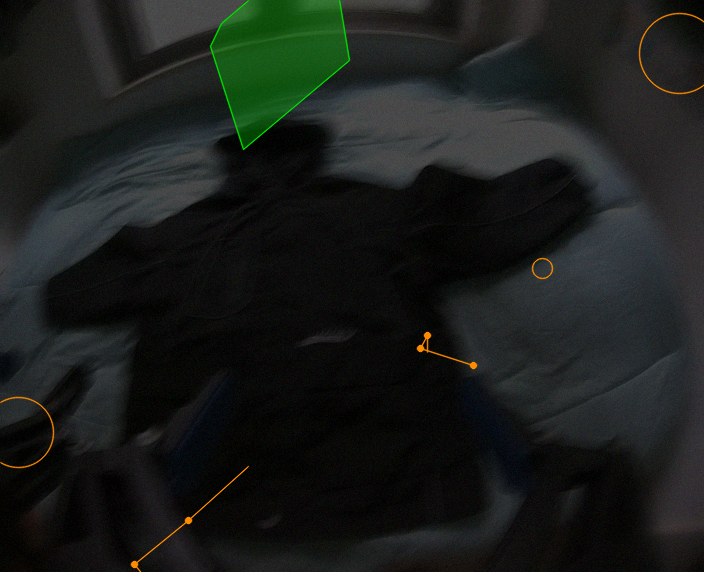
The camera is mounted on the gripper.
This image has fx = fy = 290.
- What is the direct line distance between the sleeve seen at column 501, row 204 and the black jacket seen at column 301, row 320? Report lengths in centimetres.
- 42 cm
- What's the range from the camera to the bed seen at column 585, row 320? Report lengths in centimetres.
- 37 cm
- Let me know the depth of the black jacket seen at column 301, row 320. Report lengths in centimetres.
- 40 cm
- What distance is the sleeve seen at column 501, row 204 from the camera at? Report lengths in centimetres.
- 48 cm
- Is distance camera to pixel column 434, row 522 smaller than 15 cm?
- nope
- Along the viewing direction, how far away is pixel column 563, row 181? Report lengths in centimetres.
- 43 cm
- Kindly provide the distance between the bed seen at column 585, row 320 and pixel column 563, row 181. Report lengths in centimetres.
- 28 cm
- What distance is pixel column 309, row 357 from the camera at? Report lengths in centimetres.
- 37 cm
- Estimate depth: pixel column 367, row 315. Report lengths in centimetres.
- 40 cm
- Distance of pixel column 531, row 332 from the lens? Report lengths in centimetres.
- 38 cm
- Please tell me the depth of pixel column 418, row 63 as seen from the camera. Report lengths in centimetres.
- 71 cm
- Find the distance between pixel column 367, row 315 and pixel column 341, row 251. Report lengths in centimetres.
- 12 cm
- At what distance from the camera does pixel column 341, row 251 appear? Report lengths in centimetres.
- 46 cm
